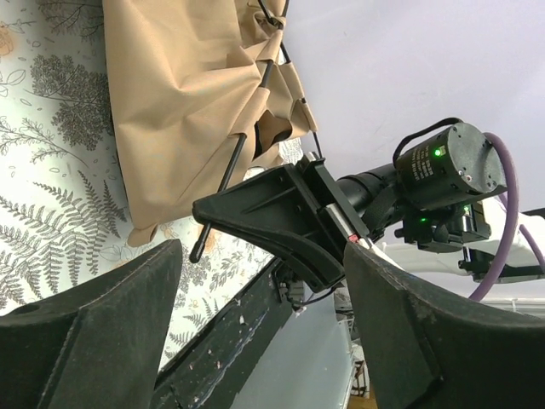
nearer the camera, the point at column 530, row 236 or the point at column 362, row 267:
the point at column 362, row 267
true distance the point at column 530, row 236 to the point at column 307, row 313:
50.5 cm
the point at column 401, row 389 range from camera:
8.8 cm
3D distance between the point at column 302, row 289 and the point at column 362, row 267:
65.2 cm
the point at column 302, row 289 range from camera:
75.2 cm
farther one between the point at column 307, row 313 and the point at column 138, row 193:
the point at column 307, row 313
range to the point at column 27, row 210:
27.0 cm
